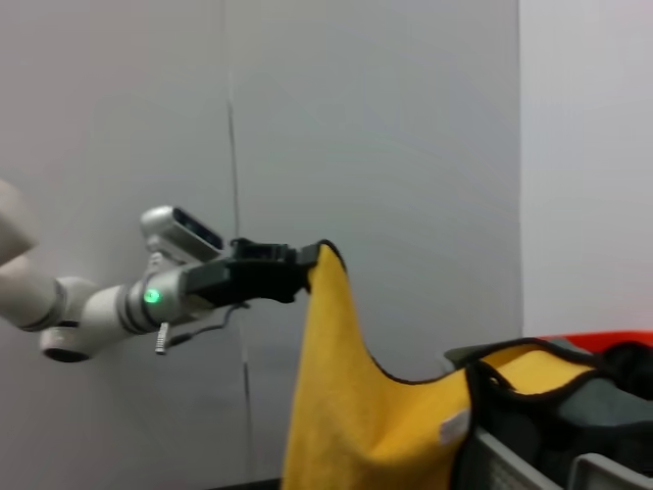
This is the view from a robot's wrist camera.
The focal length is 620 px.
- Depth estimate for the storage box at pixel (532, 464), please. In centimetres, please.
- It's roughly 44.2 cm from the lens.
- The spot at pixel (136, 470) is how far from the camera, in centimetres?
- Somewhere near 75.8 cm.
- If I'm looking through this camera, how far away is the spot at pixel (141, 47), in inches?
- Estimated at 28.7 in.
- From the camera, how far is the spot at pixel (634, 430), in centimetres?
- Its depth is about 41.4 cm.
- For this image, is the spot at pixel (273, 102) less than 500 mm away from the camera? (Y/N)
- N
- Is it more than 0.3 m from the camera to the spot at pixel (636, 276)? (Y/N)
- Y
